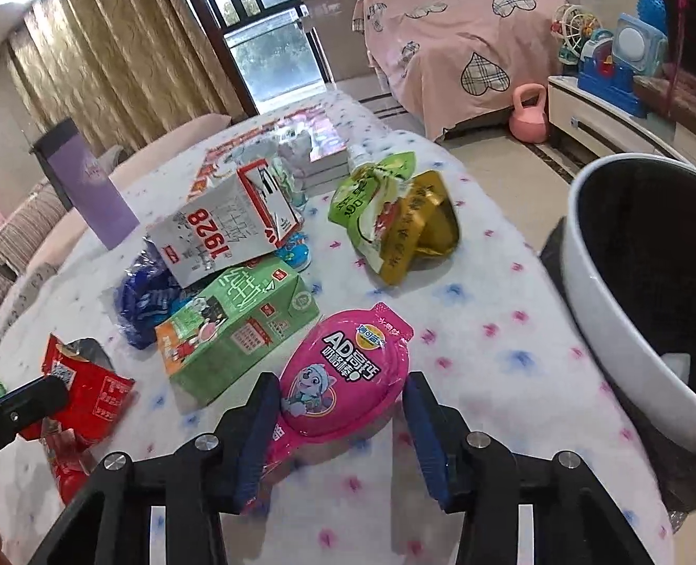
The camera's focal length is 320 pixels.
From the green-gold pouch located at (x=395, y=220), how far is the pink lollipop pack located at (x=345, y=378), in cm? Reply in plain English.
Straight-line distance, the green-gold pouch located at (x=395, y=220) to the pink lollipop pack located at (x=345, y=378): 8.9 cm.
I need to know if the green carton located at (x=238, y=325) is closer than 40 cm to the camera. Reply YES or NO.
YES
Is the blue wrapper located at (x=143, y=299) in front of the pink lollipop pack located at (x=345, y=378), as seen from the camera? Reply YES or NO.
NO
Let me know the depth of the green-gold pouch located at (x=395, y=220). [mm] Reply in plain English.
The camera sees the green-gold pouch located at (x=395, y=220) at a depth of 162 mm.
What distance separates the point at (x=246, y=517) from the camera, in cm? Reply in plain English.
From the lens, the point at (x=246, y=517) is about 10.7 cm away.
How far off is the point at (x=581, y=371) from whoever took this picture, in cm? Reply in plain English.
The point at (x=581, y=371) sits 10.4 cm from the camera.
